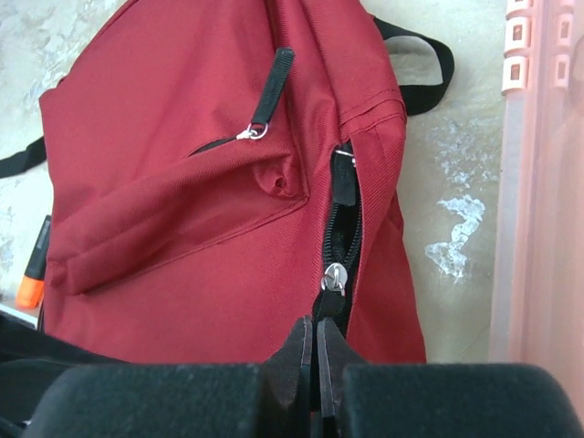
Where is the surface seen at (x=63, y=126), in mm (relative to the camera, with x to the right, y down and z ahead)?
(-188, -76, 340)

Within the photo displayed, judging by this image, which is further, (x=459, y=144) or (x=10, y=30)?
(x=10, y=30)

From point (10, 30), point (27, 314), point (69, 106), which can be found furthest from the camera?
point (10, 30)

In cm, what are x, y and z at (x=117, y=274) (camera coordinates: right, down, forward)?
(-12.1, 3.8, 28.3)

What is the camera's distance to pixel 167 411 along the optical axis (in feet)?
0.106

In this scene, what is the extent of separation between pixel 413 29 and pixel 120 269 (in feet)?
0.961

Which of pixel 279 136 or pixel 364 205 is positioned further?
pixel 279 136

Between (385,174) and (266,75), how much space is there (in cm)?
10.3

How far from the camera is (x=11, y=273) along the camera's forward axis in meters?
0.512

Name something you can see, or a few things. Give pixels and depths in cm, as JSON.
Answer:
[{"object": "silver slider", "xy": [333, 276], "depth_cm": 18.0}, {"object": "orange-tipped marker", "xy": [33, 274], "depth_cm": 46.9}]

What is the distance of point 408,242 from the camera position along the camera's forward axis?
0.983 ft

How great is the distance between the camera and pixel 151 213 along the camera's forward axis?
0.823ft

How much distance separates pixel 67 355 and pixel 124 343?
3.78 inches

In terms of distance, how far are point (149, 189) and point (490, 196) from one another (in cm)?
23.2

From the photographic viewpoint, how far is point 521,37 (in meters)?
0.178

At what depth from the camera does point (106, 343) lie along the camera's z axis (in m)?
0.277

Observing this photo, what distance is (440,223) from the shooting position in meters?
0.291

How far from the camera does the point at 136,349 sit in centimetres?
26.7
